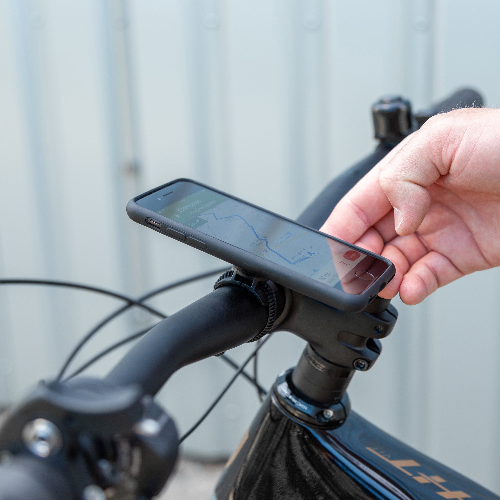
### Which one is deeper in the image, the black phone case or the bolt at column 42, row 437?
the black phone case

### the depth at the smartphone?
15.3 inches

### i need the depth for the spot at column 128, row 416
10.1 inches

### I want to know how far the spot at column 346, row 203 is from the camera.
18.7 inches

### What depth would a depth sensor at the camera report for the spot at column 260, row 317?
14.2 inches

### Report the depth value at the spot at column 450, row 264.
19.8 inches

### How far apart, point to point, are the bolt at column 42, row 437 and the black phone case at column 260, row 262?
5.7 inches

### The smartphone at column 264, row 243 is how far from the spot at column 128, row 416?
6.1 inches

